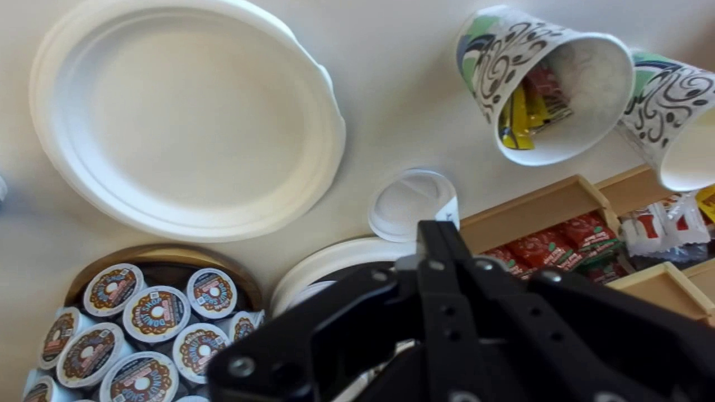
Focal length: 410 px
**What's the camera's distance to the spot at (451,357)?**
3.2 in

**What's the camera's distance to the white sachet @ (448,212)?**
17.1 in

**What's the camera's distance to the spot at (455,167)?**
16.1 in

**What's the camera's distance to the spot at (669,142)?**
11.4 in

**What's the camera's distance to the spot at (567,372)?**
3.0 in

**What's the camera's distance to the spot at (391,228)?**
17.3 in

